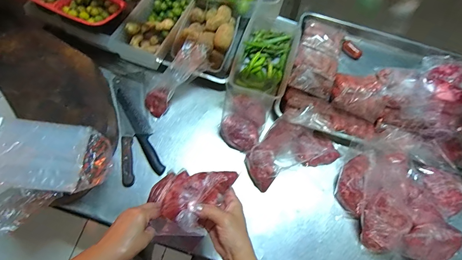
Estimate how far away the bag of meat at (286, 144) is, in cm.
71.5
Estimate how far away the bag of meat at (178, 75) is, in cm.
73.3
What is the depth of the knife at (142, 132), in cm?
74.3
